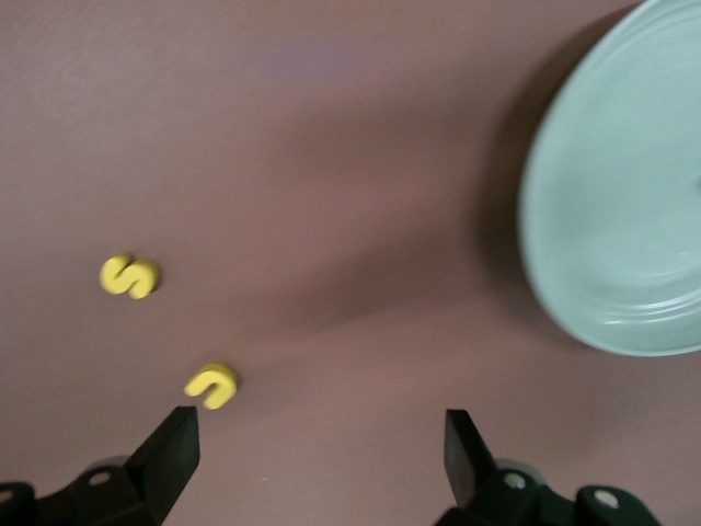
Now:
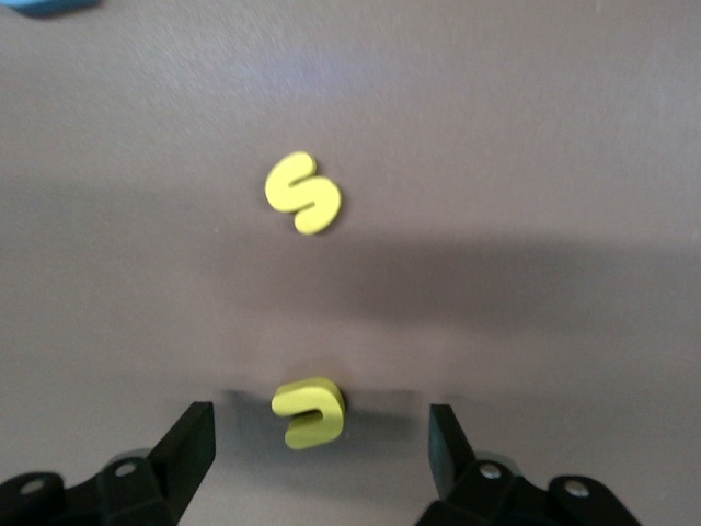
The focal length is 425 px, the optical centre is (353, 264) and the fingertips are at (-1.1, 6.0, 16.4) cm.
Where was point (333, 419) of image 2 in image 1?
[227, 385]
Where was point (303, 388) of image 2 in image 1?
[201, 374]
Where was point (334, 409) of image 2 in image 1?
[224, 379]
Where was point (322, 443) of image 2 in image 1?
[227, 401]
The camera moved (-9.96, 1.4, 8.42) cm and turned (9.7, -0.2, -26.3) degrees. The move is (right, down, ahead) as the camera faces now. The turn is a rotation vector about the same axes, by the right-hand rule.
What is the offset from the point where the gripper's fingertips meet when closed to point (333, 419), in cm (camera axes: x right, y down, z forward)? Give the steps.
Same point in image 1: (227, 385)
Lens distortion: small
Without the rotation = (227, 385) rotated by (-9.7, 0.2, 26.3) degrees = (163, 391)
Disparity in x = 163 - 333 = -170 px
Pixels from centre = 163 - 353 = -190 px
Depth = (focal length · move right - pixels from centre · move ahead) / disparity = (425 · (-9.96) - (-190) · 8.42) / (-170) = (-4233 - (-1599.8)) / (-170) = -2633.2 / (-170) = 15.5 cm
Right of the camera = (x - centre x) · depth / focal length = (333 - 353) · 15.5 / 425 = -0.7 cm
Down from the camera = (y - centre y) · depth / focal length = (419 - 264) · 15.5 / 425 = 5.7 cm
From the fingertips = (right, down, depth) - fingertips = (-0.7, 5.7, 15.5) - (-1.1, 6.0, 16.4) = (0.4, -0.3, -0.9) cm
Would closing now pinch that exact spot? yes
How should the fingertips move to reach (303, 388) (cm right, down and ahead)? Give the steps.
Same point in image 1: (201, 374)
Lens distortion: small
Without the rotation = (201, 374) rotated by (-9.7, 0.2, 26.3) degrees = (145, 368)
Disparity in x = 145 - 303 = -158 px
Pixels from centre = 145 - 353 = -208 px
Depth = (focal length · move right - pixels from centre · move ahead) / disparity = (425 · (-9.96) - (-208) · 8.42) / (-158) = (-4233 - (-1751.36)) / (-158) = -2481.64 / (-158) = 15.7 cm
Right of the camera = (x - centre x) · depth / focal length = (303 - 353) · 15.7 / 425 = -1.8 cm
Down from the camera = (y - centre y) · depth / focal length = (388 - 264) · 15.7 / 425 = 4.6 cm
From the fingertips = (right, down, depth) - fingertips = (-1.8, 4.6, 15.7) - (-1.1, 6.0, 16.4) = (-0.7, -1.4, -0.7) cm
Would closing now pinch that exact spot? maybe
